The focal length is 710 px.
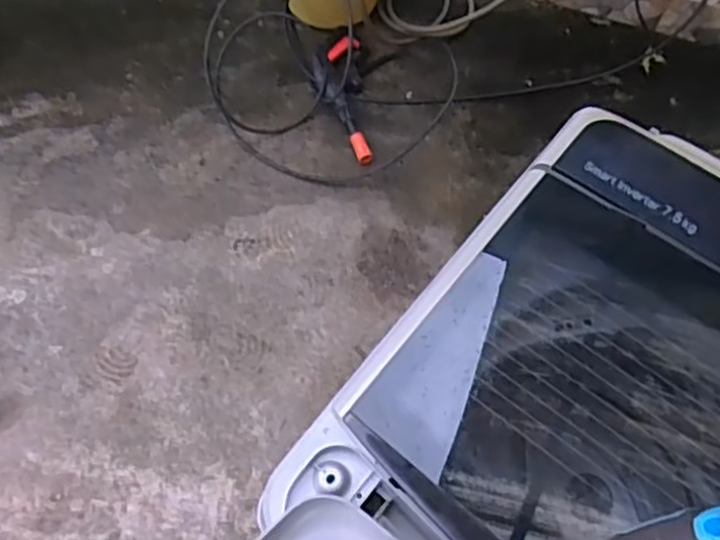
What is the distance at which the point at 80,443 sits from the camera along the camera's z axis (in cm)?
139.5

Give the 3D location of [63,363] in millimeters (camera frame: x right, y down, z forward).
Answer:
(-613, 193, 1462)

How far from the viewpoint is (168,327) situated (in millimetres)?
1506

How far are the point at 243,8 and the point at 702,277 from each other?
1545 mm

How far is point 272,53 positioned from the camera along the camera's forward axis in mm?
1795

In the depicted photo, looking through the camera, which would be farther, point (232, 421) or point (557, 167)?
point (232, 421)

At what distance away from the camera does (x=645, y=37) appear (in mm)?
1834

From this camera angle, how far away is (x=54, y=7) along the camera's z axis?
6.188 ft

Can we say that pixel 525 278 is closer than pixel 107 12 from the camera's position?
Yes

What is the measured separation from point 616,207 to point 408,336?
0.229m

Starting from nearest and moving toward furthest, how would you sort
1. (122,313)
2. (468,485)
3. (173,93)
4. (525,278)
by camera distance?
(468,485) < (525,278) < (122,313) < (173,93)

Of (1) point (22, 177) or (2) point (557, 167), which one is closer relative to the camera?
(2) point (557, 167)

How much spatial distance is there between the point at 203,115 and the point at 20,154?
17.30 inches

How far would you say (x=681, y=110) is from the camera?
5.773ft

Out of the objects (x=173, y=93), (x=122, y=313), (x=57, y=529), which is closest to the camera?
(x=57, y=529)

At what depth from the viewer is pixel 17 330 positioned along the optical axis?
4.882ft

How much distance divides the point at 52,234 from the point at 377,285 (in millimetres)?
743

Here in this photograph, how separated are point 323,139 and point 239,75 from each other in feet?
0.934

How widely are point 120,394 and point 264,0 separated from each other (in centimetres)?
109.9

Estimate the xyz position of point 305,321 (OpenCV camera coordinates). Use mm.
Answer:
(-116, 109, 1511)

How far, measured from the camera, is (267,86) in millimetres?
1763

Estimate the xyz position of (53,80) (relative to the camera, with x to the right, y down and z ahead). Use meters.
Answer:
(-0.775, -0.479, 1.788)

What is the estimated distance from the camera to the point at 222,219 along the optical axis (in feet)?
5.284
